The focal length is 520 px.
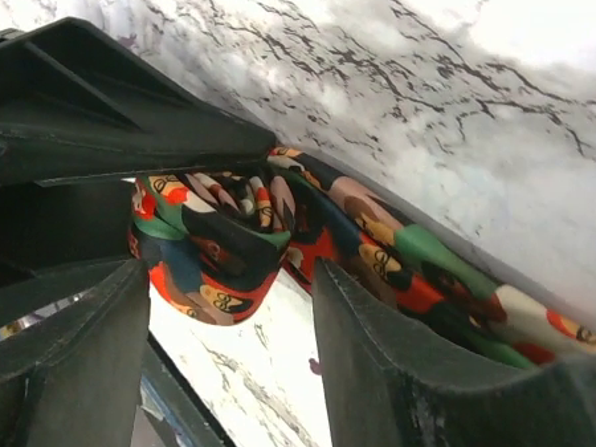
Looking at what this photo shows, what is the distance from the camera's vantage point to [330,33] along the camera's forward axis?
5.10 inches

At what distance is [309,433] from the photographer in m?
0.234

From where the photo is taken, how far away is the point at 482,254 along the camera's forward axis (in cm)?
12.5

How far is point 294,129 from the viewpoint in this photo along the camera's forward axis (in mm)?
155

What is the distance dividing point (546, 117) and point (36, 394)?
0.098 metres

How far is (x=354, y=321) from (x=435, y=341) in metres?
0.015

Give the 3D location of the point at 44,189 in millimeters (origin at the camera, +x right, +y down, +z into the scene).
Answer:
(-95, -13, 187)

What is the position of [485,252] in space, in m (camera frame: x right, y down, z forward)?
(0.043, 0.007, 0.124)

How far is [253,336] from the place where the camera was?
9.25 inches

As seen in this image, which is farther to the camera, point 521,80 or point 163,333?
point 163,333

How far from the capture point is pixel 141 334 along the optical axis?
0.418 feet

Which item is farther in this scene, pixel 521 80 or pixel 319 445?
pixel 319 445

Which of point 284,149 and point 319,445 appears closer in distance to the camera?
point 284,149

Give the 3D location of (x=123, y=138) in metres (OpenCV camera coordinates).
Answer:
(-0.048, -0.023, 0.138)

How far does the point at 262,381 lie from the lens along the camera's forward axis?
248 mm

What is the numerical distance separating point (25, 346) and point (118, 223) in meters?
0.101

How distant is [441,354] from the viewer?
0.081 metres

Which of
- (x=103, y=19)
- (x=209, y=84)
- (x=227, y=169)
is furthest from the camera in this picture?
(x=103, y=19)

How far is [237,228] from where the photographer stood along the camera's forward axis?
0.455ft

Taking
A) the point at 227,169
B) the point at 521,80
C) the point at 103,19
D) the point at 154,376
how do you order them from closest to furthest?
the point at 521,80
the point at 227,169
the point at 103,19
the point at 154,376

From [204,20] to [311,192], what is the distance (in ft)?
0.226

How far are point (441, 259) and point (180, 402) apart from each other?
29.8 centimetres
